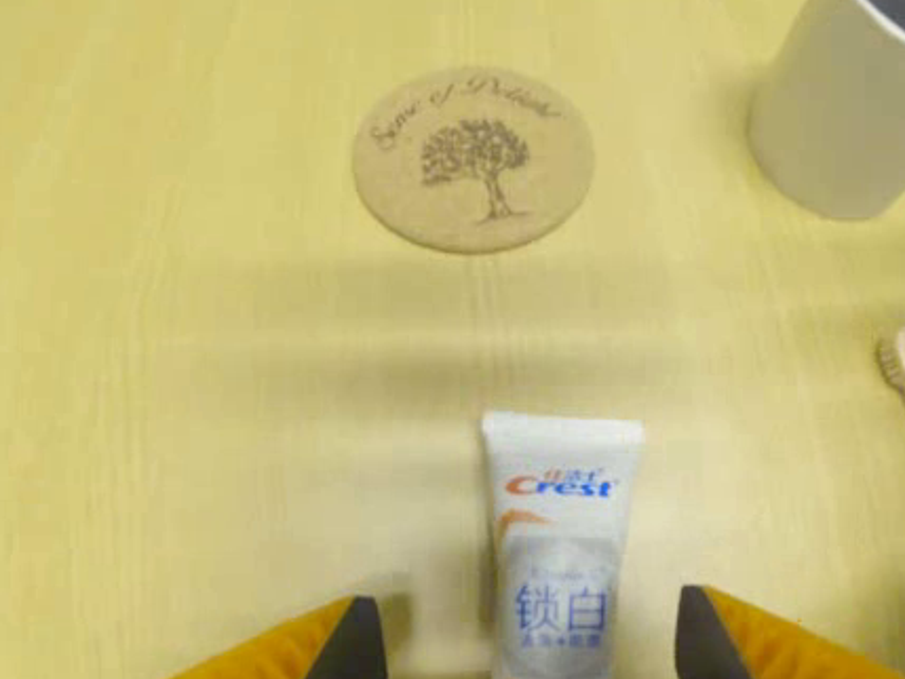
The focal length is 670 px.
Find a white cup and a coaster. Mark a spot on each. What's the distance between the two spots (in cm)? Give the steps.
White cup: at (897, 66), depth ≈ 20.1 cm
Coaster: at (475, 146), depth ≈ 28.3 cm
Offset across the image ≈ 15.8 cm
Depth offset = 28.3 − 20.1 = 8.2 cm
Straight-line distance = √(offset across the image² + depth offset²) = √(15.8² + 8.2²) = 17.8 cm
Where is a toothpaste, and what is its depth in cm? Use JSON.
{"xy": [560, 456], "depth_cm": 21.1}
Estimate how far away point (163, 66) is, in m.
0.292
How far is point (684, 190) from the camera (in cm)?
28.7
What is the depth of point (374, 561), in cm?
19.4
